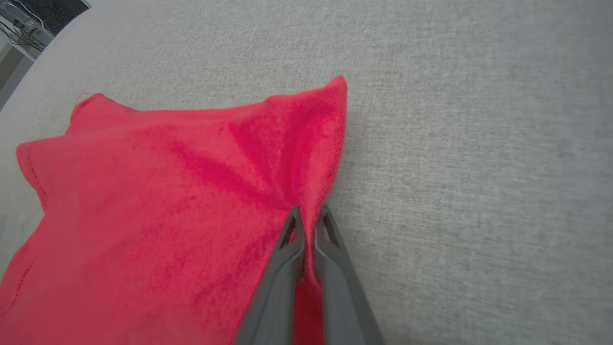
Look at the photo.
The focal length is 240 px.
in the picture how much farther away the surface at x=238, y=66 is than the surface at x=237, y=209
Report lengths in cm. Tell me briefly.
The surface at x=238, y=66 is 5.0 centimeters farther back.
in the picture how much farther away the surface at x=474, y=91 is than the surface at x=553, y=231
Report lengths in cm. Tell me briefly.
The surface at x=474, y=91 is 2.4 centimeters farther back.
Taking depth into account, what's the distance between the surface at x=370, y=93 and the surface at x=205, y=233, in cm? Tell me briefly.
Close to 11.1 centimeters.
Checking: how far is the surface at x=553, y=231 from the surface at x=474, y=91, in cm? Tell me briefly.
Roughly 6.7 centimeters.
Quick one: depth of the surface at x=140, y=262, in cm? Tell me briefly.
Somewhere near 11.7 centimeters.
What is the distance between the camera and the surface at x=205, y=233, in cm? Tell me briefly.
The depth is 11.6 centimeters.
